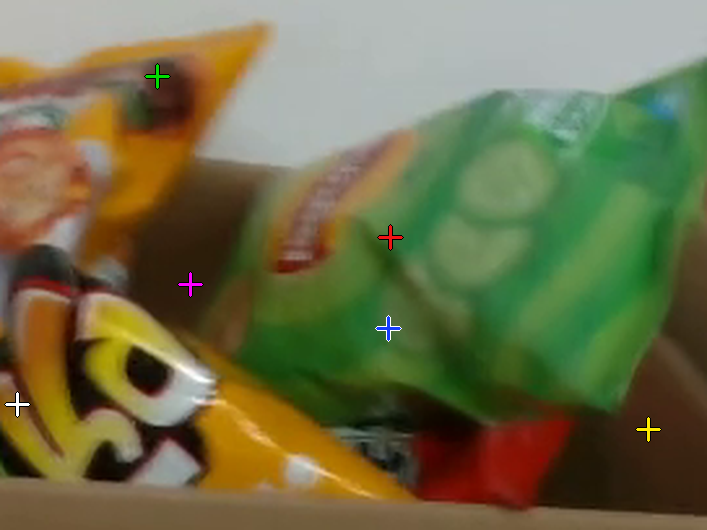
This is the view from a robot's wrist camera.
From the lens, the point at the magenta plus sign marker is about sixty-two centimetres away.
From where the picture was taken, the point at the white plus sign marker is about forty-three centimetres away.
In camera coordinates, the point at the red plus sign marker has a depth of forty-six centimetres.
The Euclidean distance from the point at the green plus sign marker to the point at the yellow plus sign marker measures twenty-three centimetres.
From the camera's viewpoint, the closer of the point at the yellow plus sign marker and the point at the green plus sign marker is the point at the green plus sign marker.
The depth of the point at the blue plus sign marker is forty-seven centimetres.
